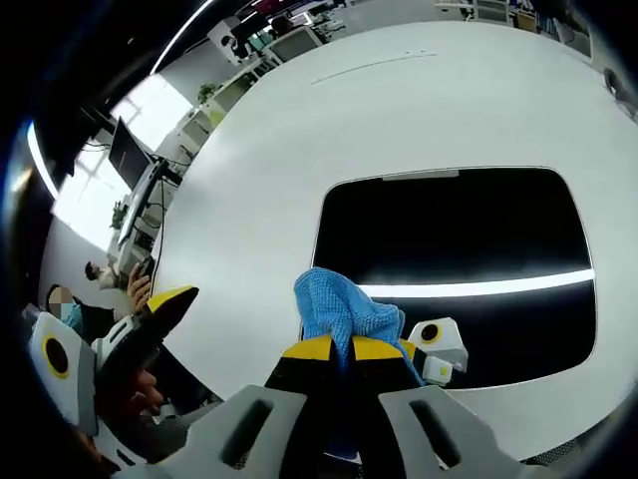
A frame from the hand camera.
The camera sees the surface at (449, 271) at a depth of 0.12 m.
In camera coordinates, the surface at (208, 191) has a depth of 0.37 m.
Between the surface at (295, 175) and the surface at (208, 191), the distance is 0.24 m.
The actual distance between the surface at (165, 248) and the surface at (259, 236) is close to 0.35 m.
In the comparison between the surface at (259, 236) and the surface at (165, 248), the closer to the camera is the surface at (259, 236).
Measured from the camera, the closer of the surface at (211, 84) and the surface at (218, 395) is the surface at (218, 395).
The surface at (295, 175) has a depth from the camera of 0.25 m.
